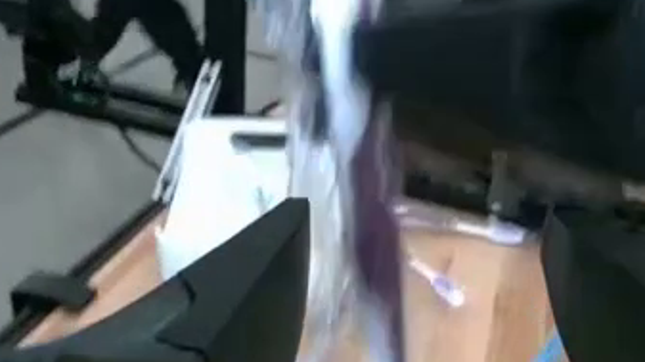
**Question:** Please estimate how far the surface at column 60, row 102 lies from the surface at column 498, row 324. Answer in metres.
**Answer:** Around 0.58 metres.

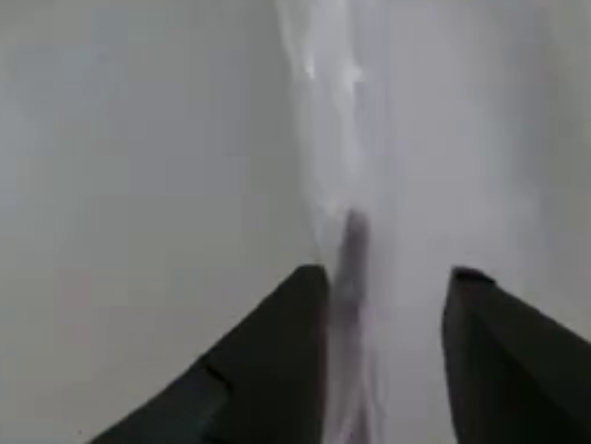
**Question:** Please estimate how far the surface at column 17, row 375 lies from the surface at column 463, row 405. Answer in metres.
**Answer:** Around 0.10 metres.

